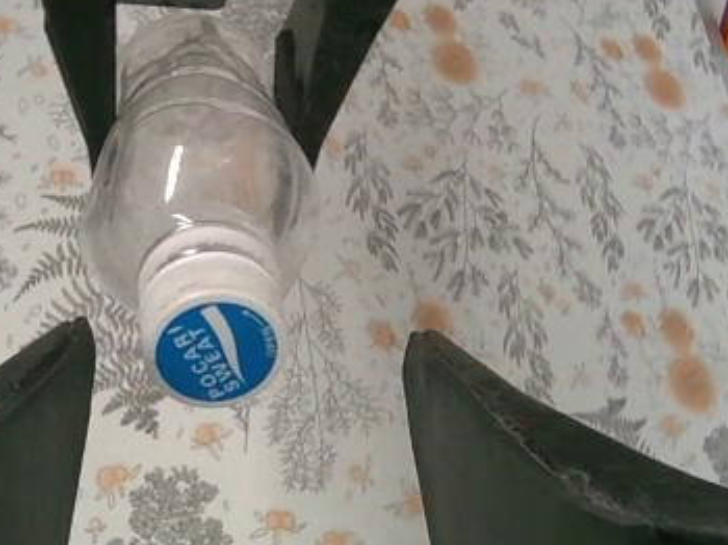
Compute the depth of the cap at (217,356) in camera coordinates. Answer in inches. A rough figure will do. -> 6 in.
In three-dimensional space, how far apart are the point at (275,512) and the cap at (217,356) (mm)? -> 323 mm.
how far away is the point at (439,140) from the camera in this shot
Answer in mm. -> 613 mm.
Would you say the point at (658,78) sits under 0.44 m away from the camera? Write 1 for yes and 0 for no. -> 0
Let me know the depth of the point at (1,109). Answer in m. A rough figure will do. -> 0.48 m.
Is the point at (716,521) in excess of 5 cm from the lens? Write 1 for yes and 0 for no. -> 1
